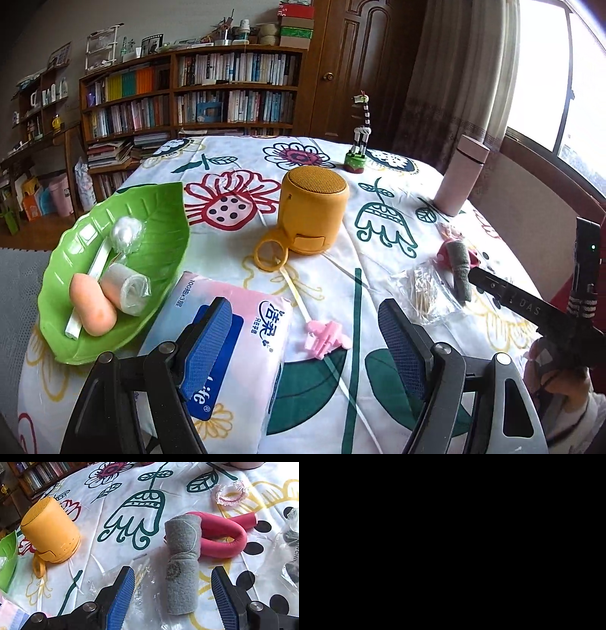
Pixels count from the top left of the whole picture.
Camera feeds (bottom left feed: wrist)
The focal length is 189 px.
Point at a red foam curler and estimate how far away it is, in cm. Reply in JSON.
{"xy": [222, 535], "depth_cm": 17.4}
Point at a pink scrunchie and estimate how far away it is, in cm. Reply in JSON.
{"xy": [229, 492], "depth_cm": 22.6}
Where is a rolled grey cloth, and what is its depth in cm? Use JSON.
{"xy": [182, 566], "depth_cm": 14.8}
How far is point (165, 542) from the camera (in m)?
0.206
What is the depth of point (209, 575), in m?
0.164
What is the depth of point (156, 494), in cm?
28.7
